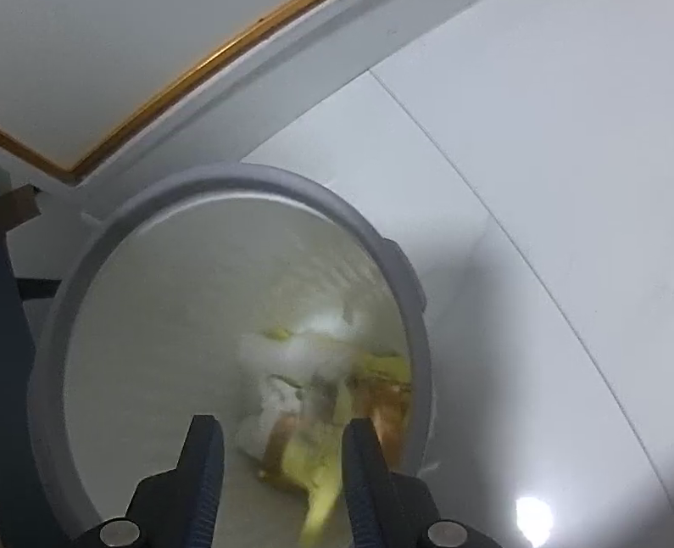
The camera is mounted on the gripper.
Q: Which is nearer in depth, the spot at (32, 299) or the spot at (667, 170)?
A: spot at (667, 170)
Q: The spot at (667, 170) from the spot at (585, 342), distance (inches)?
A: 6.9
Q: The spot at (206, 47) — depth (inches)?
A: 15.1
